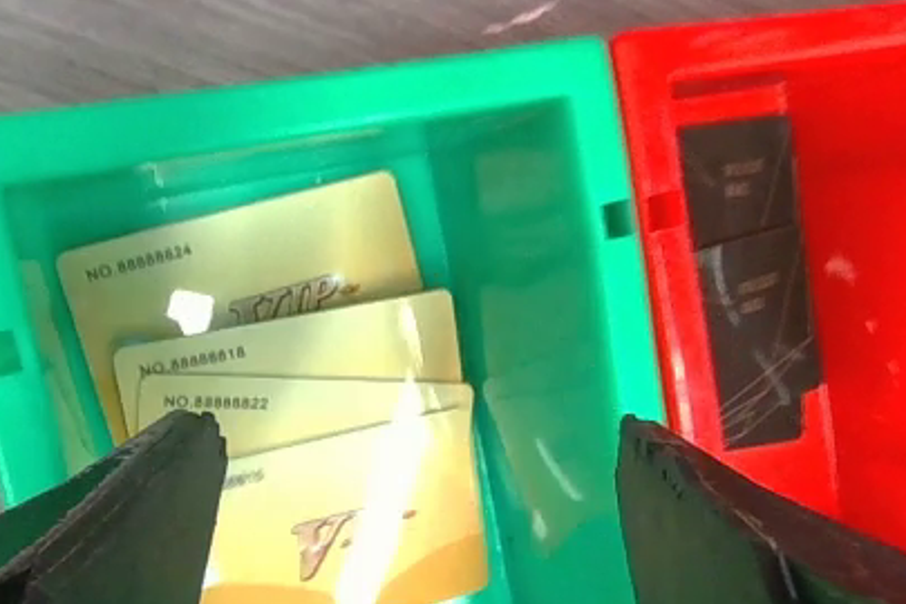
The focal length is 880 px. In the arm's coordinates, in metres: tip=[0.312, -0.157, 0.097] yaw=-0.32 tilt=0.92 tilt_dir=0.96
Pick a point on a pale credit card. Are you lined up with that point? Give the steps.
Pale credit card: pixel (401, 336)
Going straight down, the gripper lands at: (309, 404)
Gap right in the picture ≈ 0.025 m
Gap up in the picture ≈ 0.018 m
Picture right, in the arm's axes = (cos(yaw), sin(yaw)) = (cos(-0.32), sin(-0.32)) = (0.949, -0.315)
Picture up, in the arm's axes = (-sin(yaw), cos(yaw)) = (0.315, 0.949)
Move = gap right × picture right + gap up × picture up = 0.025 × (0.949, -0.315) + 0.018 × (0.315, 0.949) = (0.029, 0.009) m
Goal = tip + move = (0.312, -0.157) + (0.029, 0.009) = (0.341, -0.148) m
Length of the move = √(0.029² + 0.009²) = 0.030 m
Lined up (within 0.02 m)? 0.030 ≥ 0.02, so no
